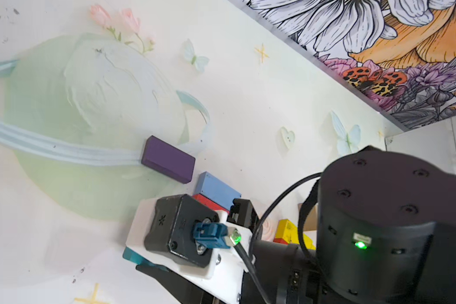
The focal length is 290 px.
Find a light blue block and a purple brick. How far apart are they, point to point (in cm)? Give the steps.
Light blue block: pixel (211, 186), depth: about 35.4 cm
Purple brick: pixel (170, 161), depth: about 32.8 cm
Offset across the image: about 5.4 cm
Depth offset = 35.4 - 32.8 = 2.6 cm
Total distance = sqrt(offset across the image^2 + depth offset^2) = sqrt(5.4^2 + 2.6^2) = 6.0 cm
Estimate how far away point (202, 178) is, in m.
0.354
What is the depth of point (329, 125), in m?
0.553
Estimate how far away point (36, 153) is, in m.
0.266
